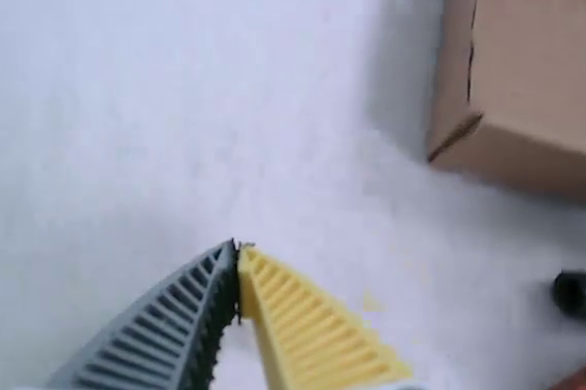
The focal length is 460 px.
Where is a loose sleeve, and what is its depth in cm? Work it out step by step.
Location: (574, 292)
Edge pixels: (572, 270), (572, 318)
Span in the image = 318 - 270 = 48 px
Physical span: about 1.8 cm
Distance = focal length * physical span / span in the image = 460 * 1.8 / 48 = 17.2 cm
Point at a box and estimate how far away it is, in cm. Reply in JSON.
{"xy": [512, 51], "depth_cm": 22.2}
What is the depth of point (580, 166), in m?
0.17
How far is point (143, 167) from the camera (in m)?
0.18
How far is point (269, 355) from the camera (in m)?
0.10
